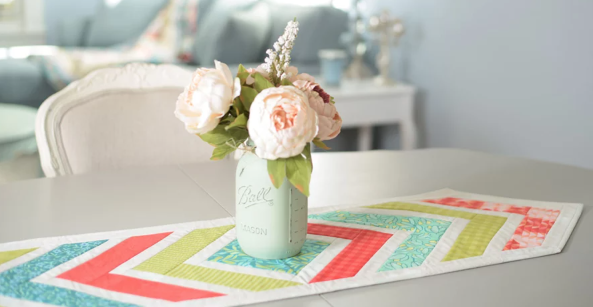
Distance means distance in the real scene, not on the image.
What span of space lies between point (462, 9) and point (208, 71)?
214cm

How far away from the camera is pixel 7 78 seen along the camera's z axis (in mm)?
2846

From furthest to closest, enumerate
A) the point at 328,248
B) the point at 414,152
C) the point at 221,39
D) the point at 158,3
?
the point at 158,3 > the point at 221,39 > the point at 414,152 > the point at 328,248

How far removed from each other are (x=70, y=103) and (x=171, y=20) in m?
2.17

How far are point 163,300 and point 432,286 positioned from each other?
0.34 m

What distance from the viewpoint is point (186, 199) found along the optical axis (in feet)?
3.78

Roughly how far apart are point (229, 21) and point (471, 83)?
1164 millimetres

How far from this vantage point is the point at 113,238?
953 mm

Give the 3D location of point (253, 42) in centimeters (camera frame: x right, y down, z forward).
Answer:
(-21, -54, 312)

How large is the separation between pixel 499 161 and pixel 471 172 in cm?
13

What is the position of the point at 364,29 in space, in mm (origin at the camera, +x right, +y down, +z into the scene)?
(337, -618, 3162)

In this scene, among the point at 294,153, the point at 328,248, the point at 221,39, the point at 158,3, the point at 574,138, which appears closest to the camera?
the point at 294,153

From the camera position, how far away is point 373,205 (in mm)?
1121

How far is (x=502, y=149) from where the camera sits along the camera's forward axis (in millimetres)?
2572

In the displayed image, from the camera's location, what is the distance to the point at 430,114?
118 inches

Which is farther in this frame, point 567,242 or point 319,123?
point 567,242

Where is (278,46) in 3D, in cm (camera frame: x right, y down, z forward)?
(-2, -14, 81)

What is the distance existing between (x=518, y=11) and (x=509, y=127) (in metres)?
0.45

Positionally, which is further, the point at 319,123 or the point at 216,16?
the point at 216,16

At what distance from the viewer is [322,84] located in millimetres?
2928

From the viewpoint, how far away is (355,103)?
281cm

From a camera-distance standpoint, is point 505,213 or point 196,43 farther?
point 196,43

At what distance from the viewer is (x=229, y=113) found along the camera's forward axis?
82cm
